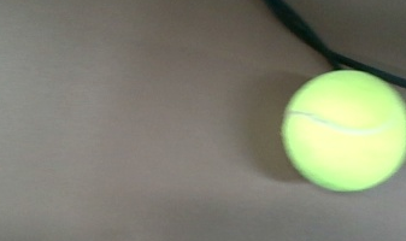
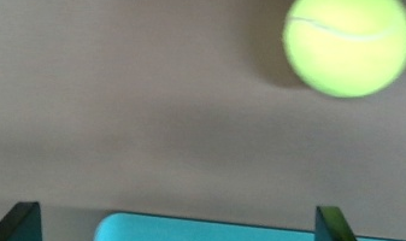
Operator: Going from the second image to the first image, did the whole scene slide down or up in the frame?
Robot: down
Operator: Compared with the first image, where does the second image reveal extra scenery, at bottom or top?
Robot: bottom
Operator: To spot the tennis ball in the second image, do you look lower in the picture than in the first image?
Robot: no
